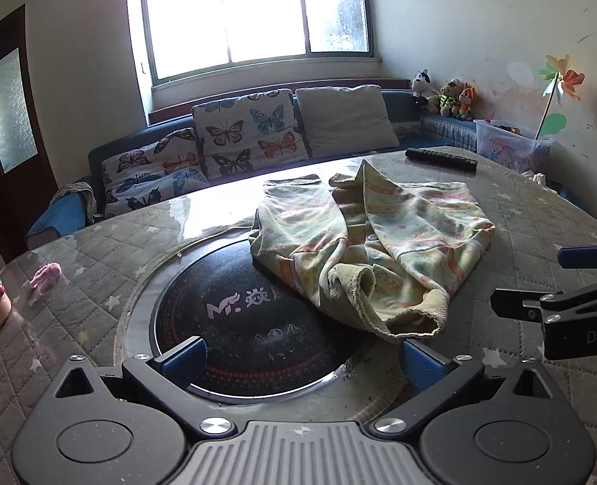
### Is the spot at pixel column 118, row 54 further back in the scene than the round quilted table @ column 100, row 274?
yes

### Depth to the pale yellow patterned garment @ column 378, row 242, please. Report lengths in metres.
0.32 meters

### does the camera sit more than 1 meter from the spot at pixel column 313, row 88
yes

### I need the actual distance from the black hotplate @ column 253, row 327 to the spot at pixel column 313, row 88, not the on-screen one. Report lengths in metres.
1.77 meters

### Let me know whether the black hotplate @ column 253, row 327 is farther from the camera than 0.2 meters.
yes

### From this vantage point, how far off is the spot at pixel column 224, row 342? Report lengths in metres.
0.24 meters

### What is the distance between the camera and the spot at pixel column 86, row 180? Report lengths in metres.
1.44 meters

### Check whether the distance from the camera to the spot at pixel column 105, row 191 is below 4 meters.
yes

